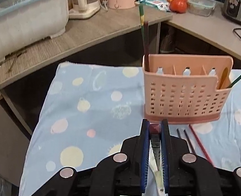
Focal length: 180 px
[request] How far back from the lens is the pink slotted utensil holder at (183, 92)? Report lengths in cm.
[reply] 31.9 cm
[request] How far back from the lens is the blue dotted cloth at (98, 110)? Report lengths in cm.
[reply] 43.4 cm
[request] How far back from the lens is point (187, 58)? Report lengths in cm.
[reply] 33.2 cm
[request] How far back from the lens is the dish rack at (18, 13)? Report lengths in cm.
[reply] 45.0 cm
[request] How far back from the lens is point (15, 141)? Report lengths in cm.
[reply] 67.7 cm
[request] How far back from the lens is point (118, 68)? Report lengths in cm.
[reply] 51.2 cm
